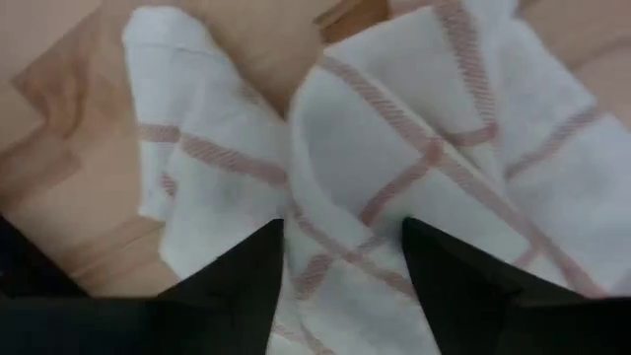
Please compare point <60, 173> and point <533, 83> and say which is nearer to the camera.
point <533, 83>
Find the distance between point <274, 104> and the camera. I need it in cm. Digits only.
13.8
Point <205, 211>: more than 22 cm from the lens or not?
No.
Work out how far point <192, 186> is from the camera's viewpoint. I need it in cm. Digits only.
10.6
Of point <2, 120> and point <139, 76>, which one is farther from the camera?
point <2, 120>
